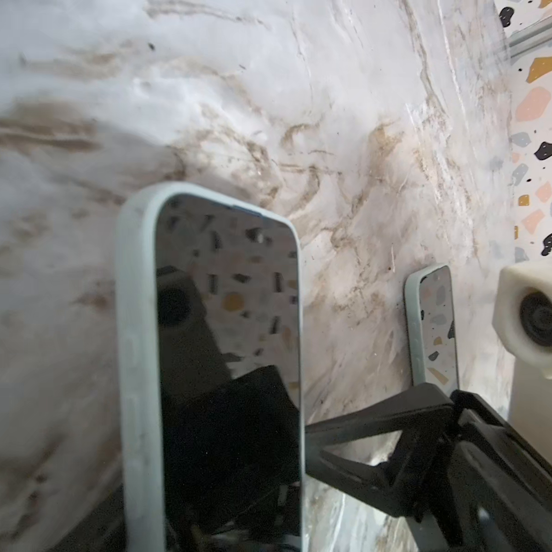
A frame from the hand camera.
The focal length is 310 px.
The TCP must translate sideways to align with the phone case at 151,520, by 3.4 cm left.
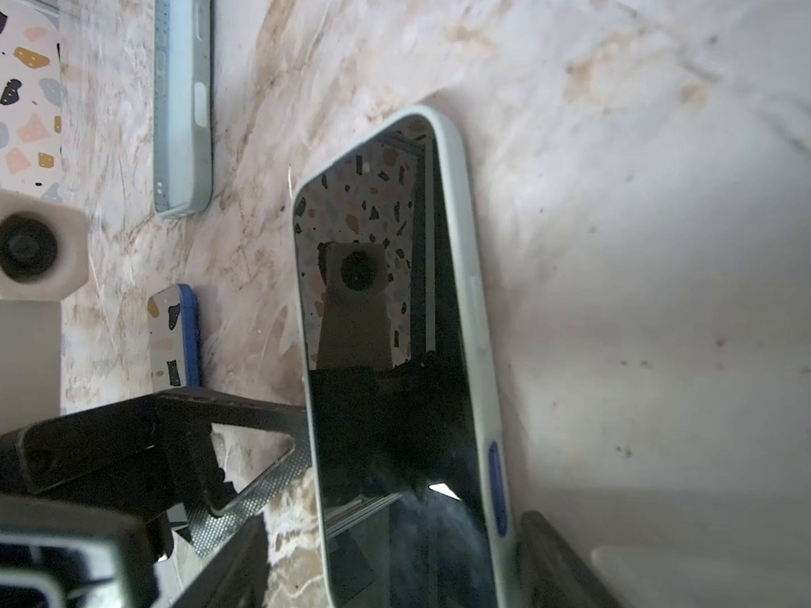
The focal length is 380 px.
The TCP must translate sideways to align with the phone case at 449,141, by 1.4 cm right.
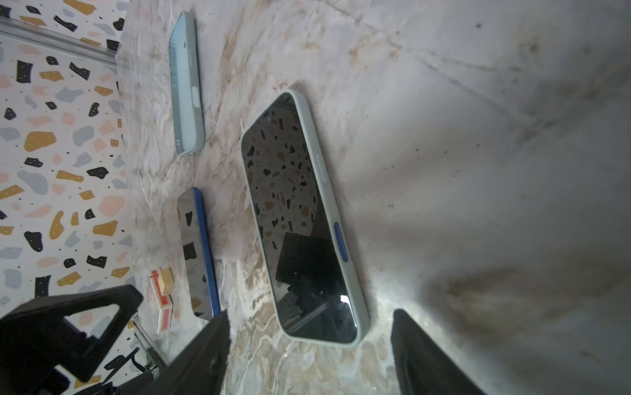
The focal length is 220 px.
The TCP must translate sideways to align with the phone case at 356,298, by 2.4 cm right.
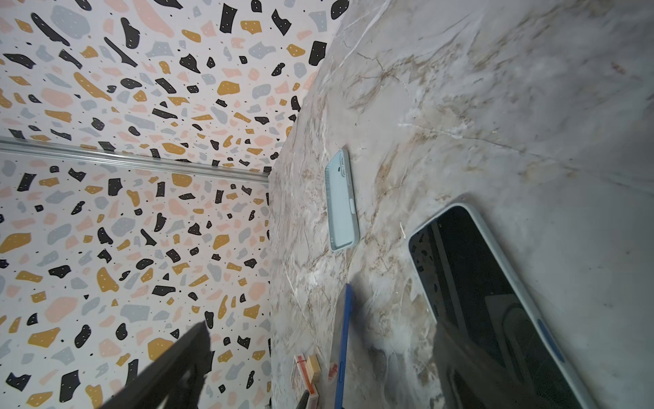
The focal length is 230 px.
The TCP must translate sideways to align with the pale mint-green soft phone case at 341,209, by 2.9 cm right.
